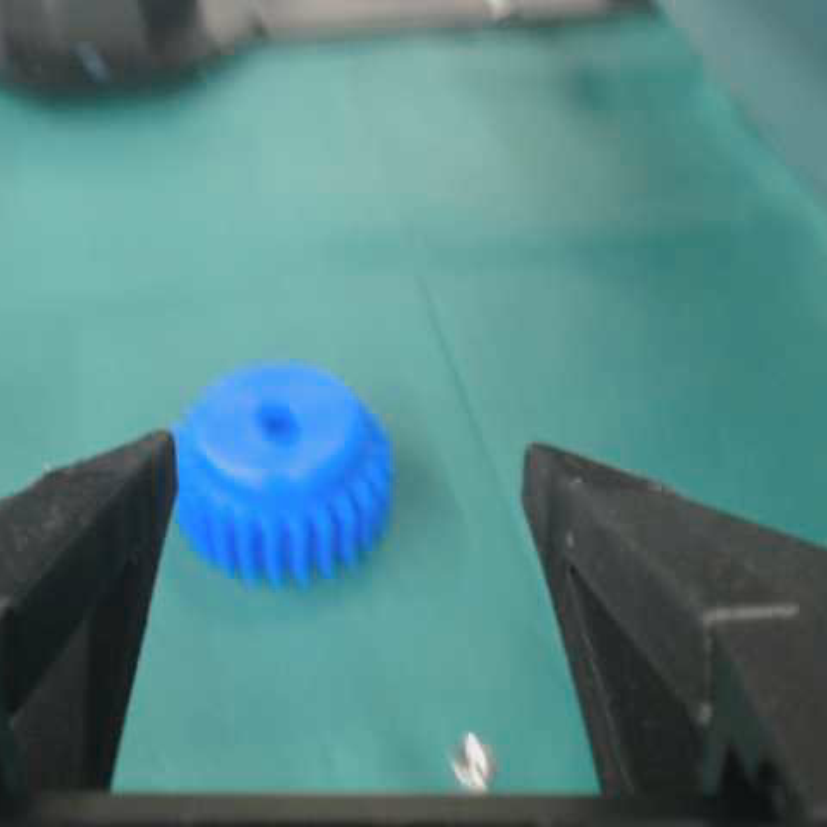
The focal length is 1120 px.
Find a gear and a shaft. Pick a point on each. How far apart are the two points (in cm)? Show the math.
Gear: pixel (285, 467), depth ≈ 37.7 cm
Shaft: pixel (469, 762), depth ≈ 34.2 cm
Gap in the image plane ≈ 10.6 cm
Depth gap = 37.7 − 34.2 = 3.5 cm
Straight-line distance = √(gap in the image plane² + depth gap²) = √(10.6² + 3.5²) = 11.2 cm
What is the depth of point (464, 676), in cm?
36.5
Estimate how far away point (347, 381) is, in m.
0.476
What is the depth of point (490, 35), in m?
0.719
